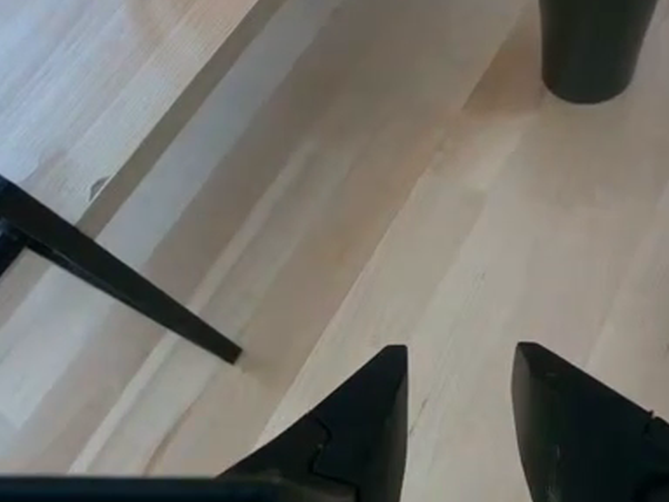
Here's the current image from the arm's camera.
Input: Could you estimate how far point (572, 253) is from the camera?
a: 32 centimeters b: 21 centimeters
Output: a
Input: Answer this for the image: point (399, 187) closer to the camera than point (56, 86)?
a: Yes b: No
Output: b
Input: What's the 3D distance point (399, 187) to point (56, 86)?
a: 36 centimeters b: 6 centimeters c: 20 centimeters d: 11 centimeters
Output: c
